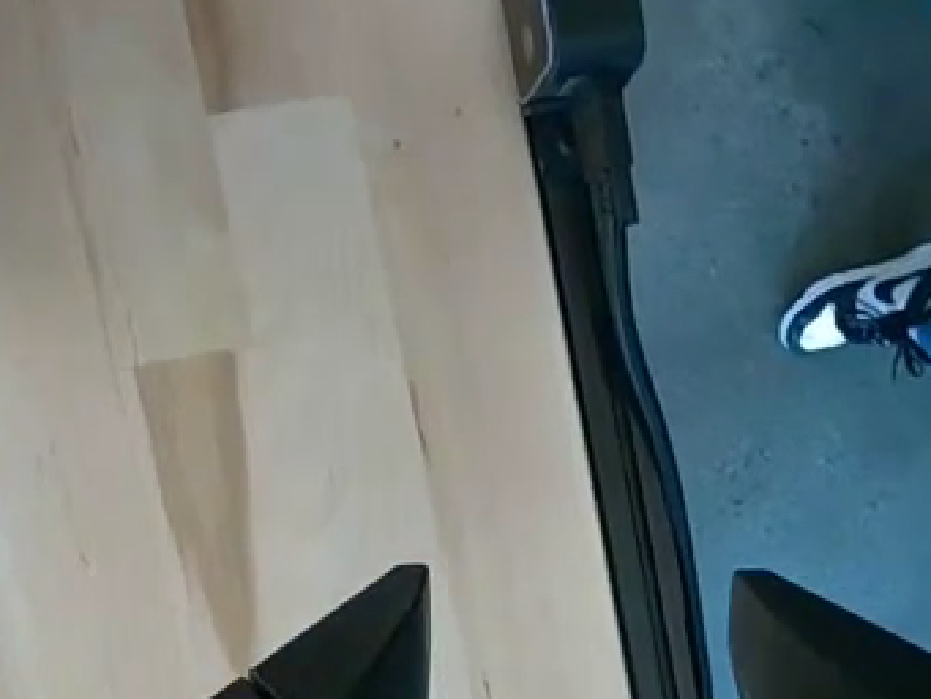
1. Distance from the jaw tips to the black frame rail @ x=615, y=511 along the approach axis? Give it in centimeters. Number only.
17.0
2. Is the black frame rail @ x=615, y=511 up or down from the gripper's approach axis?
down
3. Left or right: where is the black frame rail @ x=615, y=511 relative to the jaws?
right
